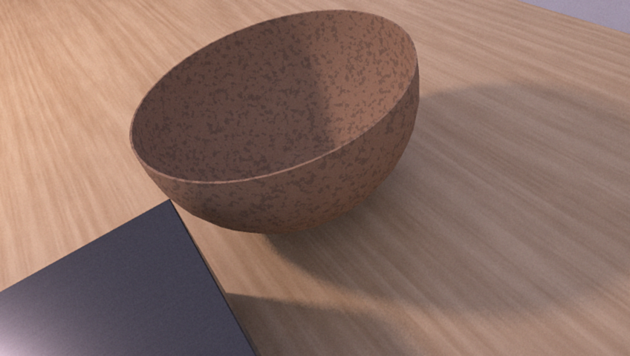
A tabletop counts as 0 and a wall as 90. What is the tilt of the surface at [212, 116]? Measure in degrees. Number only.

64

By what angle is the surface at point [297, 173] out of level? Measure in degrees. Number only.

88

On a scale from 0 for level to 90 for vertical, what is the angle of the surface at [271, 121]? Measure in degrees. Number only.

45

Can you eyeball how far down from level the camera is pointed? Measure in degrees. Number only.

39

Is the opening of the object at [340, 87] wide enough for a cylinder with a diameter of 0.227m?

No

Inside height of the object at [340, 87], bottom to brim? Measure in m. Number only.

0.066

